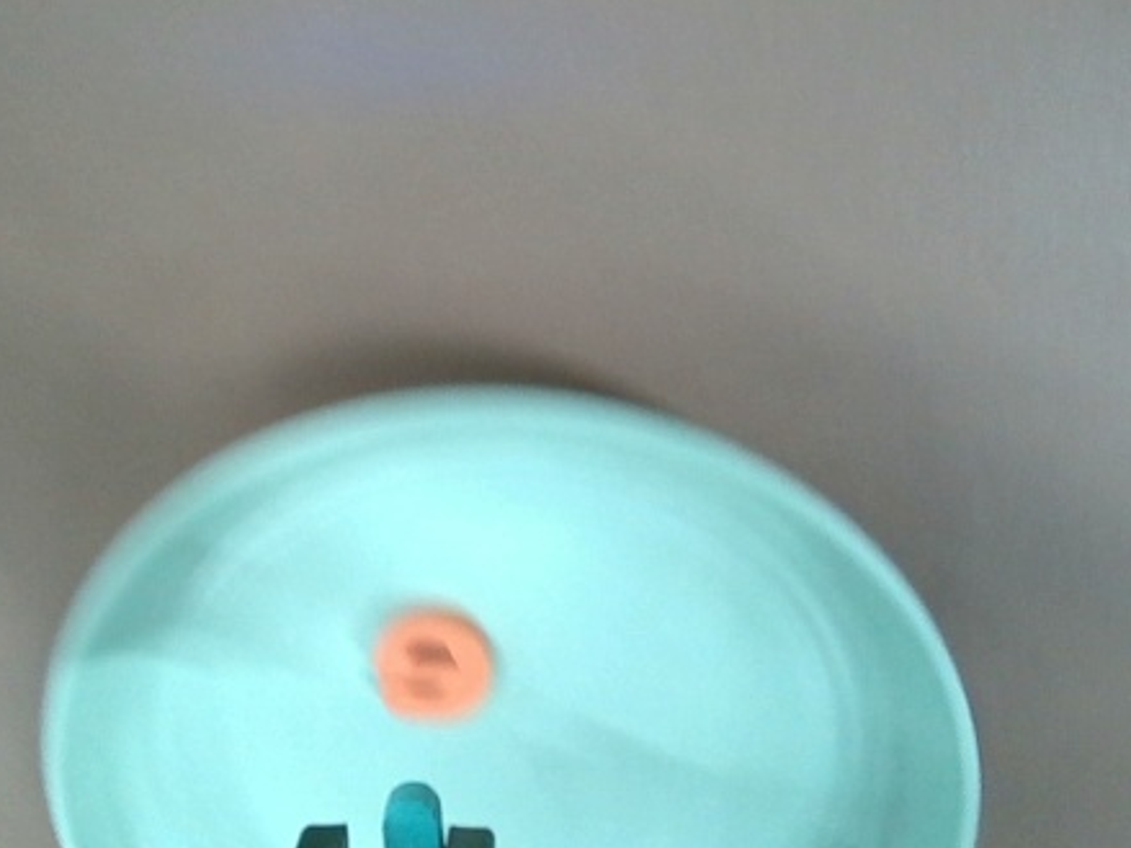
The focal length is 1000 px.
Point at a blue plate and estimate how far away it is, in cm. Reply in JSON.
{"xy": [714, 753], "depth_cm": 22.6}
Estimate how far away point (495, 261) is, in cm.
18.9
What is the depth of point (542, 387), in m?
0.20
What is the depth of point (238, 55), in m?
0.18
